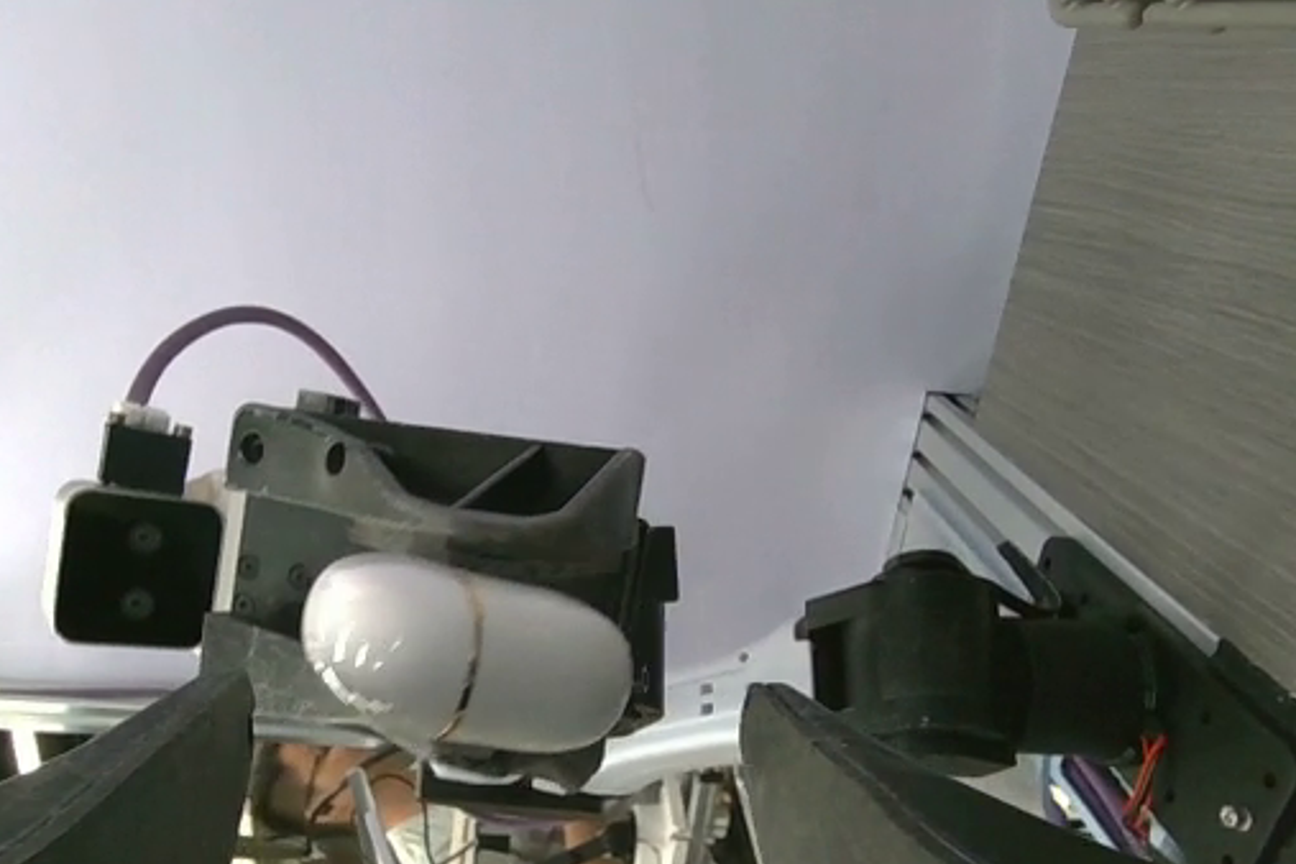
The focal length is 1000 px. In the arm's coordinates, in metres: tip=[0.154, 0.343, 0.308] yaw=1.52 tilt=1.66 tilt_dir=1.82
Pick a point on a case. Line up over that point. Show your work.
Case: at (471, 653)
Spot straight below the gripper: right of the picture
Error right in the picture ~ 0.001 m
Error up in the picture ~ -0.019 m
Picture right, in the arm's axes = (cos(yaw), sin(yaw)) = (cos(1.52), sin(1.52)) = (0.051, 0.999)
Picture up, in the arm's axes = (-sin(yaw), cos(yaw)) = (-0.999, 0.051)
Move = error right * picture right + error up * picture up = 0.001 * (0.051, 0.999) + (-0.019) * (-0.999, 0.051) = (0.019, 0.000) m
Target = tip + move = (0.154, 0.343) + (0.019, 0.000) = (0.173, 0.343) m
Distance to move = sqrt(0.019**2 + 0.000**2) = 0.019 m
Lined up before the move (within 0.02 m)? 0.019 < 0.02, so yes
